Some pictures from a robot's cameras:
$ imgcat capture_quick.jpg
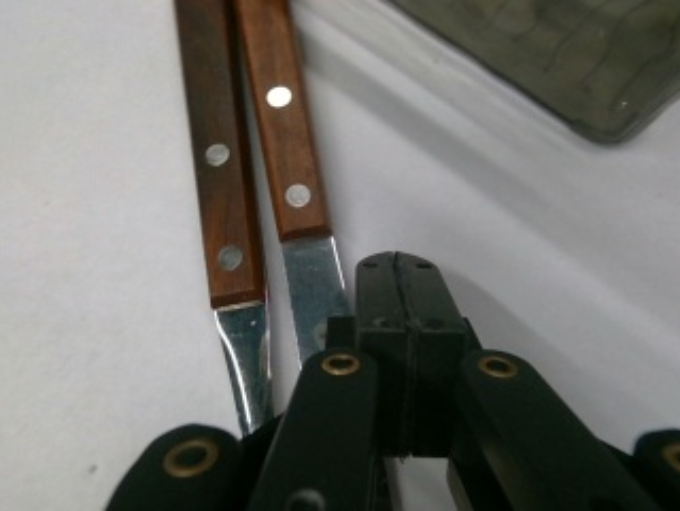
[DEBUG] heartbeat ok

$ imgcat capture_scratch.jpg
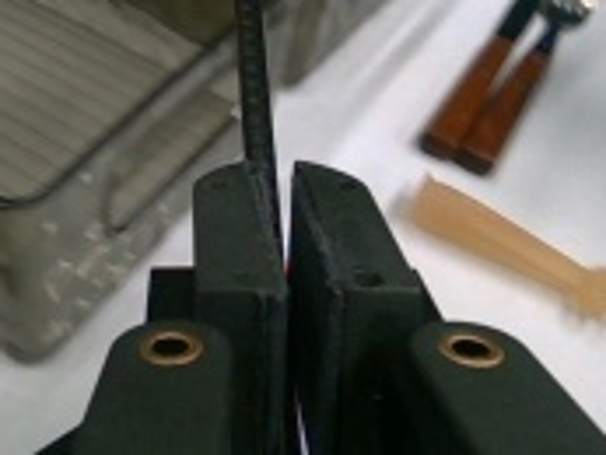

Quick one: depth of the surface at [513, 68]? 14.7in
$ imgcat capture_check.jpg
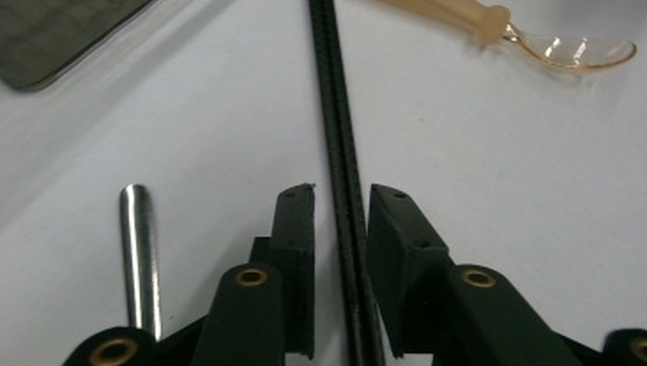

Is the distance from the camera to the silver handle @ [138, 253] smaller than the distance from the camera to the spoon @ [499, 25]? yes
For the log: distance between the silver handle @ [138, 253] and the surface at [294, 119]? 3.0in
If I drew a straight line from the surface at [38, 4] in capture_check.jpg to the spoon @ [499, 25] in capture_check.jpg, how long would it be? 7.3in
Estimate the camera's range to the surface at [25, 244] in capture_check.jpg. 4.7in
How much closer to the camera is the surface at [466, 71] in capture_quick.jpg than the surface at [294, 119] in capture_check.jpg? 1.3in
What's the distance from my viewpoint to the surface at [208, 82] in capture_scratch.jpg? 9.3in
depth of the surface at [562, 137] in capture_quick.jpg 4.5in
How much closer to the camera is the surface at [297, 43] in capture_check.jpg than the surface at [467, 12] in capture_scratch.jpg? 9.4in
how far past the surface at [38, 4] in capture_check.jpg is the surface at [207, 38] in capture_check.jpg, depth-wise 1.6in
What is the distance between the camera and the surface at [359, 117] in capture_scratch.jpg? 13.4in
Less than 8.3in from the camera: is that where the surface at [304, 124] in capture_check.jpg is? yes
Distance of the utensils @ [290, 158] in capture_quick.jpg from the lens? 4.4in
